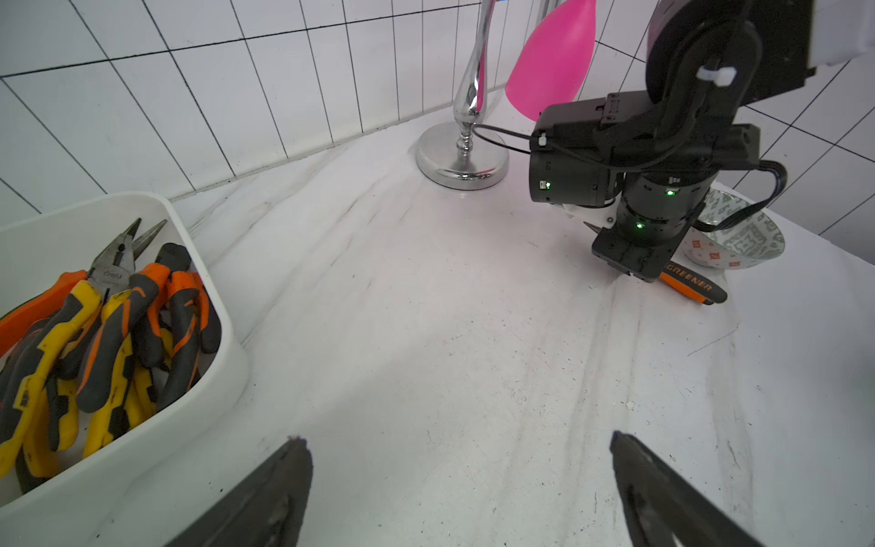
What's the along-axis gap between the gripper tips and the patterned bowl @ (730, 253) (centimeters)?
about 26.7 centimeters
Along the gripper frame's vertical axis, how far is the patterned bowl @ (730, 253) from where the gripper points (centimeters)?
down: 5.3 centimeters
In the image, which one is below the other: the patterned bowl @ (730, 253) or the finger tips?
the finger tips
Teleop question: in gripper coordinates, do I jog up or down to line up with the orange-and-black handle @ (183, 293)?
down
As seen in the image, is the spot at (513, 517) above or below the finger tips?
below
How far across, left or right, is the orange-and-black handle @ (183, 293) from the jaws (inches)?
left: 8.9 inches
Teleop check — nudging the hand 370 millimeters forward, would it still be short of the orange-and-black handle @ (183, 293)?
no
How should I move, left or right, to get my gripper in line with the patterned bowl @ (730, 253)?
right
